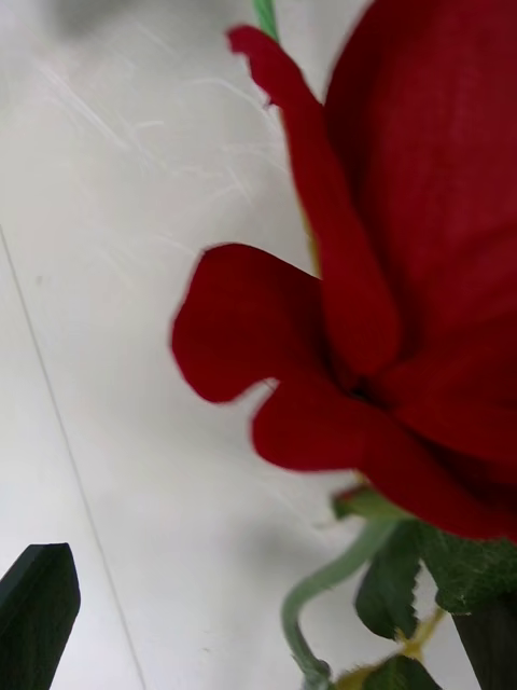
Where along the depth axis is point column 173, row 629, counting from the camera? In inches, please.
Roughly 7.0in
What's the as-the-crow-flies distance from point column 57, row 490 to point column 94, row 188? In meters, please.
Roughly 0.129m
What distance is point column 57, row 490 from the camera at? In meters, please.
Roughly 0.185m
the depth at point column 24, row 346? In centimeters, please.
Roughly 16.7cm
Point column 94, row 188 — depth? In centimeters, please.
Roughly 13.2cm
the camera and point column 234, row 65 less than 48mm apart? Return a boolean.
False
